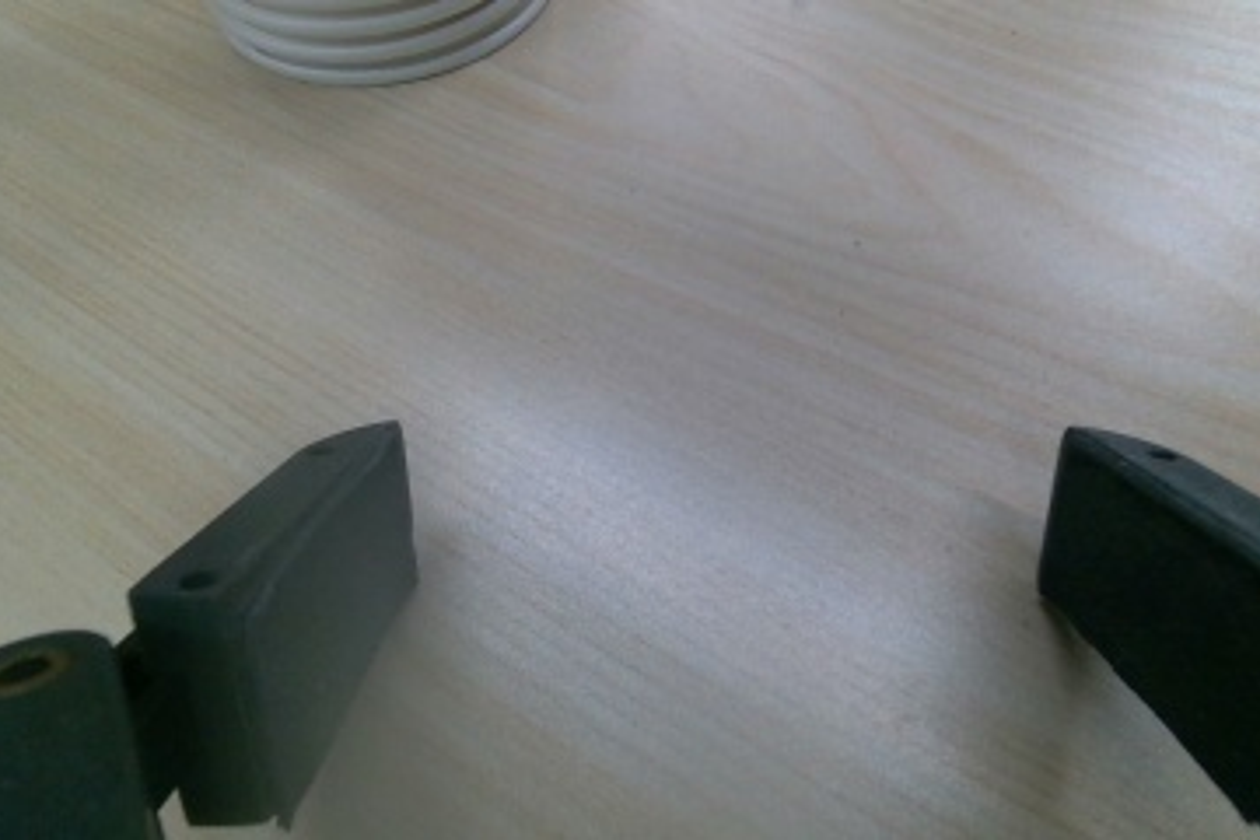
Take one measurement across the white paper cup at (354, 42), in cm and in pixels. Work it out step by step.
Physical span ≈ 5.2 cm
Opposite edges: (232, 42), (505, 42)
Span in pixels = 505 - 232 = 273 px
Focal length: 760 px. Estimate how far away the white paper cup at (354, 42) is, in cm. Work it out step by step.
Distance from the camera = focal length * physical span / span in pixels = 760 * 5.2 / 273 = 14.5 cm
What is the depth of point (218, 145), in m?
0.14
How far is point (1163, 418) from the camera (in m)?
0.11
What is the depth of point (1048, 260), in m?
0.13
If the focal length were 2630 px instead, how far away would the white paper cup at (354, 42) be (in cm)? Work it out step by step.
Distance from the camera = focal length * physical span / span in pixels = 2630 * 5.2 / 273 = 50.1 cm
